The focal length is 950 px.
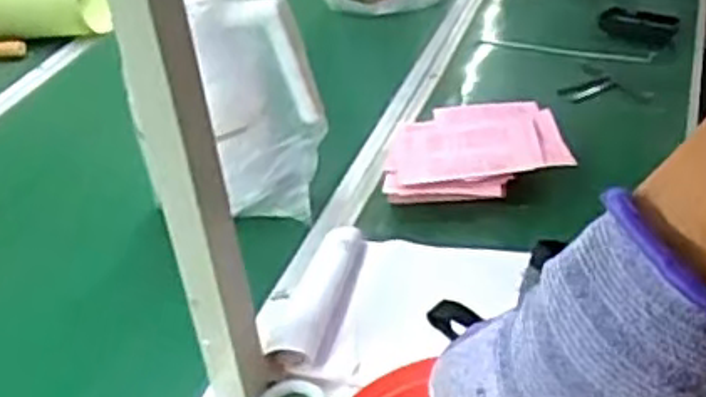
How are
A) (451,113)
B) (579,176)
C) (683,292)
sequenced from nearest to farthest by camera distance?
(683,292) → (579,176) → (451,113)

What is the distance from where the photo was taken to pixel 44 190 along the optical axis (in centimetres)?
126.6

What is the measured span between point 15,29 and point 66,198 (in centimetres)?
39.6

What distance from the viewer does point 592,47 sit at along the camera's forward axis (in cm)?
127.5

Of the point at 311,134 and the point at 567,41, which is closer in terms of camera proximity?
the point at 311,134

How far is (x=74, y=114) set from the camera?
134.7cm

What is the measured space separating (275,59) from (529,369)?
2.496 ft

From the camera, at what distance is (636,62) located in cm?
123.1

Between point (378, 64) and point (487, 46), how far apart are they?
0.885ft

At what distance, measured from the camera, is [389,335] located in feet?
2.720

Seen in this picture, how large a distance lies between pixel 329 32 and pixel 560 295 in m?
1.268

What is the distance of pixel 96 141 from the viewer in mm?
1292

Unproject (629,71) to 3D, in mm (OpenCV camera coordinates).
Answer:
(364, -167, 1209)

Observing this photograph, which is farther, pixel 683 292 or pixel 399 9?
pixel 399 9

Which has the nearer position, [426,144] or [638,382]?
[638,382]

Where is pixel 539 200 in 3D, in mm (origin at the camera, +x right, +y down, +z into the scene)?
(198, 2, 991)

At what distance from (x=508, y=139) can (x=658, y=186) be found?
0.749 metres

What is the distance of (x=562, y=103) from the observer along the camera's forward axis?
116.6 cm

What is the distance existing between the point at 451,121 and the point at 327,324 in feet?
1.101

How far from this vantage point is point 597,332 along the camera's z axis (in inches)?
10.53

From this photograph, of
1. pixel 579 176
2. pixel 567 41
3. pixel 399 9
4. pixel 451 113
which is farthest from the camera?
pixel 399 9

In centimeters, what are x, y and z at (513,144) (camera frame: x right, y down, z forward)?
(17.4, -5.8, 100.5)

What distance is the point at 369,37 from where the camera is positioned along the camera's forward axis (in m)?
1.497
